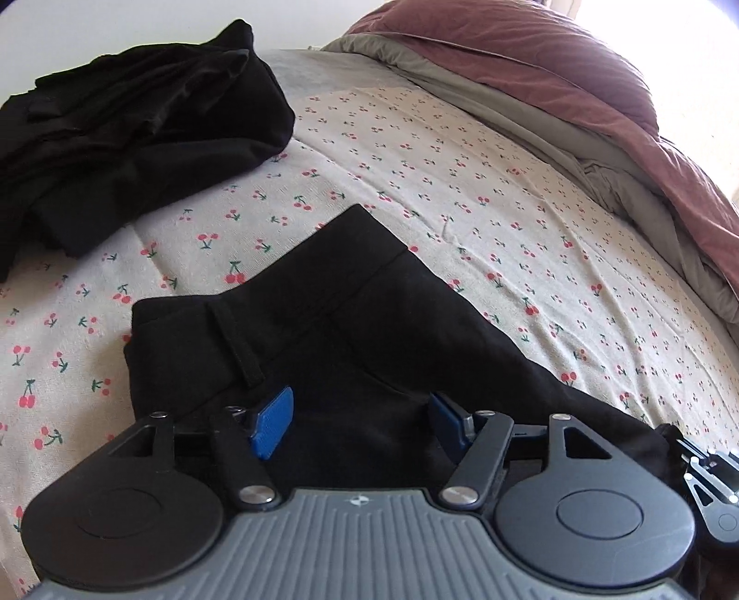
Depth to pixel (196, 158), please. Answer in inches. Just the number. 7.9
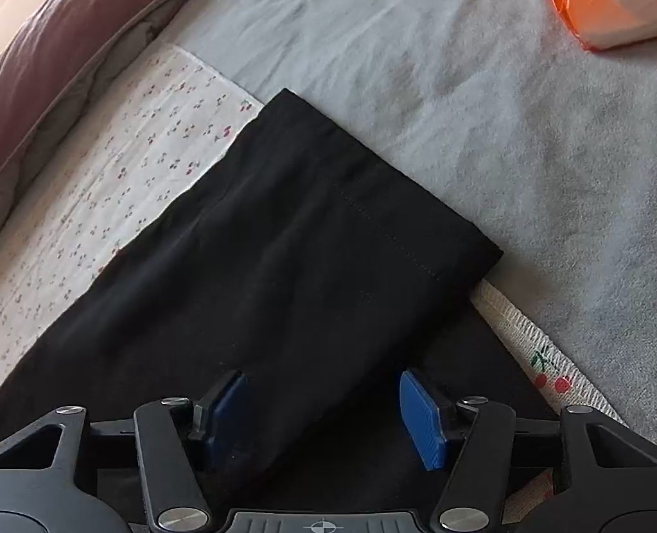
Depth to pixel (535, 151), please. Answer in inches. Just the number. 7.0
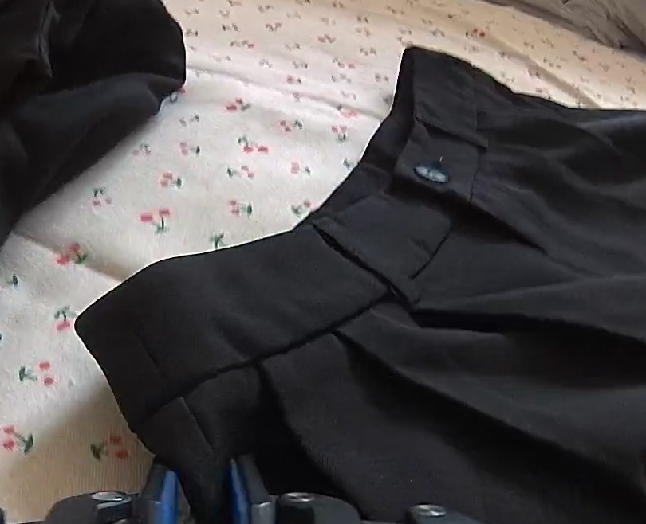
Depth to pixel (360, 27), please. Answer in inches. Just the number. 18.4
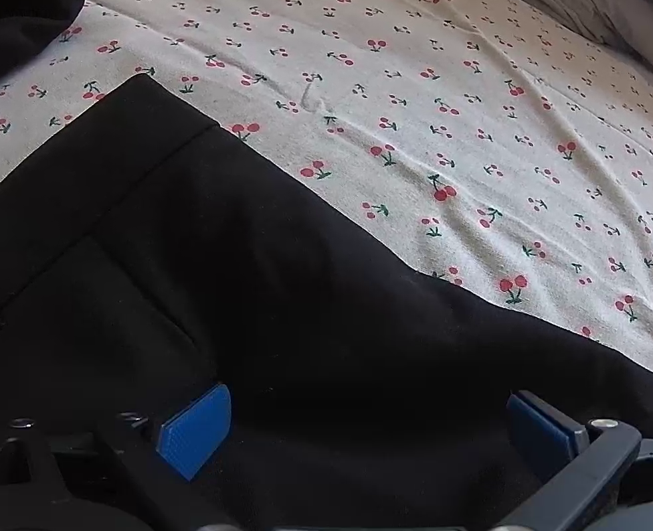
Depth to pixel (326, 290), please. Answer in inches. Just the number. 6.3
